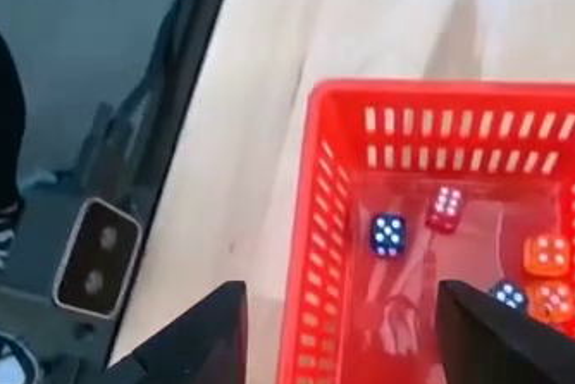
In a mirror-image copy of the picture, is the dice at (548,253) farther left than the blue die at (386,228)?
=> yes
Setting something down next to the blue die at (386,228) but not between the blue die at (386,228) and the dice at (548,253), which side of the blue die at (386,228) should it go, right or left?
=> left
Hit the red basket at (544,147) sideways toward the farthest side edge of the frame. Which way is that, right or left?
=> left
